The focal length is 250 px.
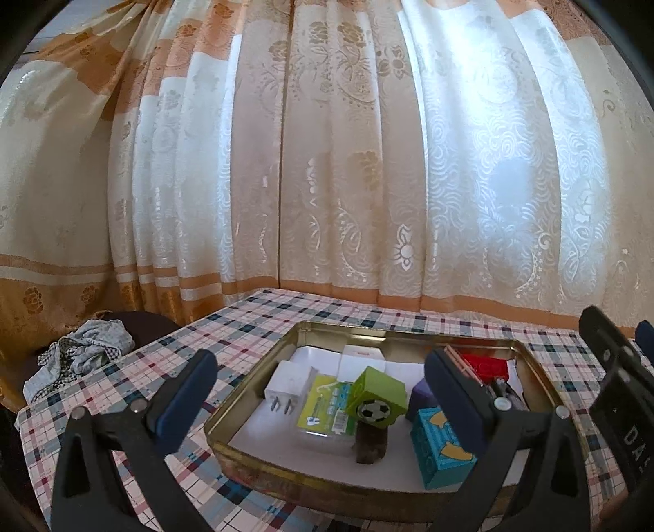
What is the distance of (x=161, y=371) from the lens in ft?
0.843

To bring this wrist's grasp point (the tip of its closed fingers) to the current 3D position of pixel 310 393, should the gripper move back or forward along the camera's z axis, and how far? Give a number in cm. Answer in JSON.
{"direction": "forward", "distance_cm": 7.2}

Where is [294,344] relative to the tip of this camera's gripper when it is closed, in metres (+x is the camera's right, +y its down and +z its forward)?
(-0.030, 0.043, 0.168)

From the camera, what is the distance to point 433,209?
375mm

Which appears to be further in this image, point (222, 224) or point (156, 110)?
point (156, 110)

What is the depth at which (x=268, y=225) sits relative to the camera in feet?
1.730

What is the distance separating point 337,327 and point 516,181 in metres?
0.393

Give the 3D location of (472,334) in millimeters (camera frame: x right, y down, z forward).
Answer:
(253, 91, 353)

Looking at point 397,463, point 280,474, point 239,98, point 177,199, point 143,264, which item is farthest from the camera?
point 143,264

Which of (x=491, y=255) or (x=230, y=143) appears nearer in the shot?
(x=491, y=255)

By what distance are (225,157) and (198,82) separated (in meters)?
0.299

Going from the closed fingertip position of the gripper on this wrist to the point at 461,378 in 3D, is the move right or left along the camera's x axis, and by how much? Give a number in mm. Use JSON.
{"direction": "right", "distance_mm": 52}

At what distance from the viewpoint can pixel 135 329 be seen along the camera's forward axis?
0.637 metres

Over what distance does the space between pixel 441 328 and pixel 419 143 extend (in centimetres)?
31.4

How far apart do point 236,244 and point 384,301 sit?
0.348 m

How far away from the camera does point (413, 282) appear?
43.8 cm

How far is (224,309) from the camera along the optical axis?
46.1cm

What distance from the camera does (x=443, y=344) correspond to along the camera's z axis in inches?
10.39

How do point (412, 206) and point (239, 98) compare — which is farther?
point (239, 98)

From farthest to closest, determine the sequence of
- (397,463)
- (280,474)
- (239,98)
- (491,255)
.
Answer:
(239,98)
(491,255)
(397,463)
(280,474)

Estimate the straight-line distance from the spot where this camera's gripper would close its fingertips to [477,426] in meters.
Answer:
0.089

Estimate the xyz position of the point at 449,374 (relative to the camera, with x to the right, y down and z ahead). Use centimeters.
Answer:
(4.9, 3.5, 8.0)

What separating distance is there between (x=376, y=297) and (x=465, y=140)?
0.348 metres

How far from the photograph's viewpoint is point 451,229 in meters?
0.380

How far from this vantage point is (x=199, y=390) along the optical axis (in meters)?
0.081

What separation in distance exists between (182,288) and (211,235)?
175 millimetres

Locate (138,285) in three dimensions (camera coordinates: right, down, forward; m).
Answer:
(-0.733, 0.021, 0.818)
